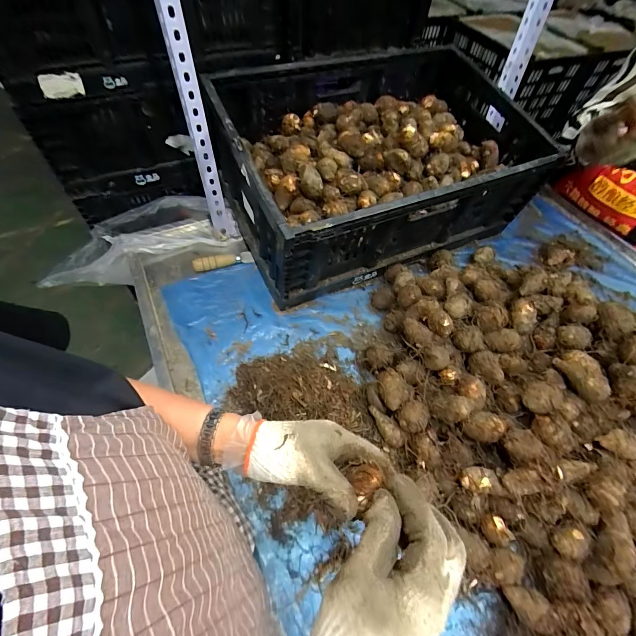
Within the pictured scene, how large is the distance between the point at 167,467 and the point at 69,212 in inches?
99.64

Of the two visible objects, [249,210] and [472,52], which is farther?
[472,52]

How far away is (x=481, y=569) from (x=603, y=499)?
0.574ft

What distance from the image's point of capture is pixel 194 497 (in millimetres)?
265

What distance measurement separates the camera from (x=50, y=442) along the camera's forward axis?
191mm

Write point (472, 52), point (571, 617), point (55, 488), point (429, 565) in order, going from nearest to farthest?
point (55, 488)
point (429, 565)
point (571, 617)
point (472, 52)

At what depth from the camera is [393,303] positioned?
626 millimetres

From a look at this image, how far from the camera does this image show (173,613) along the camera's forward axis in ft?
0.635

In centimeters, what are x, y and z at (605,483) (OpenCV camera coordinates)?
(36.1, 20.8, 41.7)

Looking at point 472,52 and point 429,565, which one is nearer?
point 429,565

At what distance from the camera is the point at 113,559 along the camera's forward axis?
180 millimetres

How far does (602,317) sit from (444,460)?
1.056 ft

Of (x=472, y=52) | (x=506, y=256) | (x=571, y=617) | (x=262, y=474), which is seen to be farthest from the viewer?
(x=472, y=52)

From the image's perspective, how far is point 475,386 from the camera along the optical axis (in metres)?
0.486

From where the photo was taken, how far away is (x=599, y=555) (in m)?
0.395

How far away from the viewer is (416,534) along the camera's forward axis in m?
0.244

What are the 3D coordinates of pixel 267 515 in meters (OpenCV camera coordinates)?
(-0.071, 0.276, 0.464)

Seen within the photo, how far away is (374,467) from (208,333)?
43.1 centimetres

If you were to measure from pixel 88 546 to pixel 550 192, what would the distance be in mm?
1122

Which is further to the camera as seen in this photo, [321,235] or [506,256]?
[506,256]

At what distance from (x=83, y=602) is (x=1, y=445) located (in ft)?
0.283

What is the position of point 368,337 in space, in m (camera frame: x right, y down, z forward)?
(0.097, 0.036, 0.633)

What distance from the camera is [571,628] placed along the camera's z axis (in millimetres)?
382
